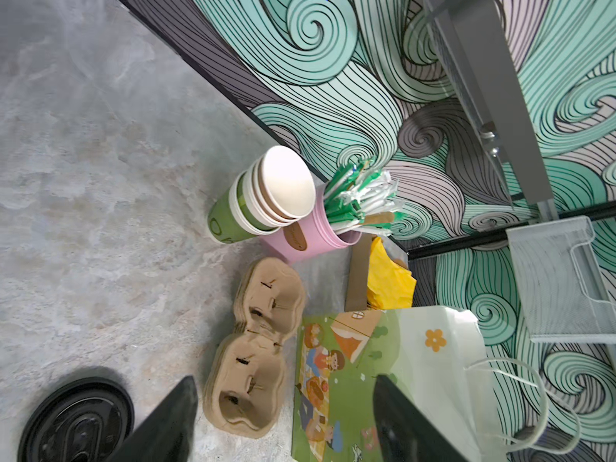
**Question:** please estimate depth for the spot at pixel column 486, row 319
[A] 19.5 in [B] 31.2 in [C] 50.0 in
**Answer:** B

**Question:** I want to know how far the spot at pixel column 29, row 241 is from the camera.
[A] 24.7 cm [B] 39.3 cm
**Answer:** A

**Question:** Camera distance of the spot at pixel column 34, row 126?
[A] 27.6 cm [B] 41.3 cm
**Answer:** A

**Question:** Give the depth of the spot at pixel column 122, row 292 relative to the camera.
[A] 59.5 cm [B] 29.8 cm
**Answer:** B

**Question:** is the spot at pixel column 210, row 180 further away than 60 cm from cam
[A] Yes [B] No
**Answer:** B

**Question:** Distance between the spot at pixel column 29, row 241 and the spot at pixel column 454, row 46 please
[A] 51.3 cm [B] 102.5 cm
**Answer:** A

